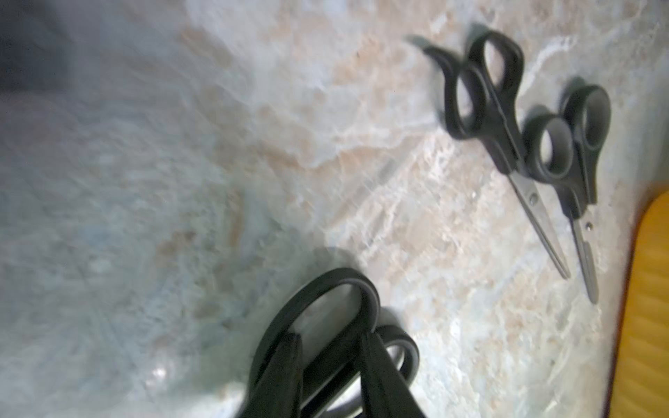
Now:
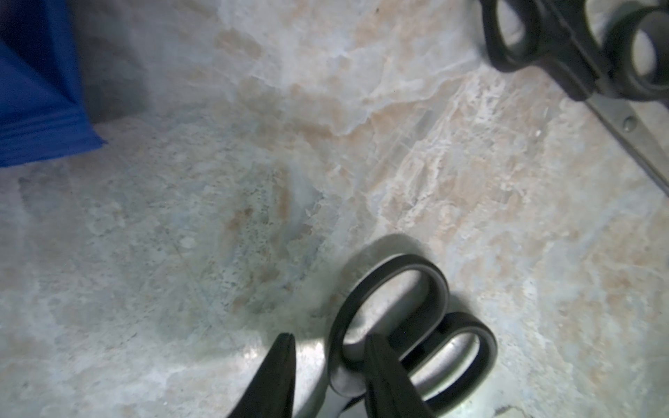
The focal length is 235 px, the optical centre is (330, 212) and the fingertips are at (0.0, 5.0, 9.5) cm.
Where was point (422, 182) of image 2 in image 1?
[379, 224]
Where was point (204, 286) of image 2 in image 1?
[115, 321]
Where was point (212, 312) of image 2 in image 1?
[122, 355]
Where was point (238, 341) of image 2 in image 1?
[154, 390]
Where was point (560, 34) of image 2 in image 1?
[497, 118]
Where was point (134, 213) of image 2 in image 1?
[21, 221]
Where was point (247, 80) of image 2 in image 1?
[210, 88]
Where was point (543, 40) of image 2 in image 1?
[486, 121]
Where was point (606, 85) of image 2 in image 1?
[522, 166]
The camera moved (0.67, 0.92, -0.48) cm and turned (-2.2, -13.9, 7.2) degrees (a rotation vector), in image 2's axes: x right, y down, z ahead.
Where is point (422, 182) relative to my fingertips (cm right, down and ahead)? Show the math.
Match in image 1: (379, 224)
Lens distortion: small, but non-square pixels can throw off triangulation
Estimated depth ≈ 10.2 cm
Right of the camera = (x - centre x) × depth / focal length = (422 - 330) × 10.2 / 235 = 4.0 cm
Down from the camera = (y - centre y) × depth / focal length = (182 - 212) × 10.2 / 235 = -1.3 cm
From the fingertips = (right, down, depth) - fingertips = (4.0, -1.3, 10.2) - (0.0, 5.0, 9.5) = (4.0, -6.3, 0.7) cm
Would closing now pinch that exact spot? no
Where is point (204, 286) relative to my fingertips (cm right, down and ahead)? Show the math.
Match in image 1: (115, 321)
Lens distortion: small
Without the rotation = (115, 321) rotated by (2.2, 13.9, -7.2) degrees = (216, 313)
Parallax in y = 313 - 286 = 27 px
Pixels from centre = 313 - 212 = 101 px
Depth = (focal length × move down - pixels from centre × move ahead) / parallax = (235 × 0.92 - 101 × (-0.48)) / 27 = (216.2 - (-48.48)) / 27 = 264.68 / 27 = 9.8 cm
Right of the camera ≈ -5.2 cm
Down from the camera ≈ 2.9 cm
From the fingertips = (right, down, depth) - fingertips = (-5.2, 2.9, 9.8) - (0.0, 5.0, 9.5) = (-5.2, -2.1, 0.3) cm
Would closing now pinch that exact spot? no
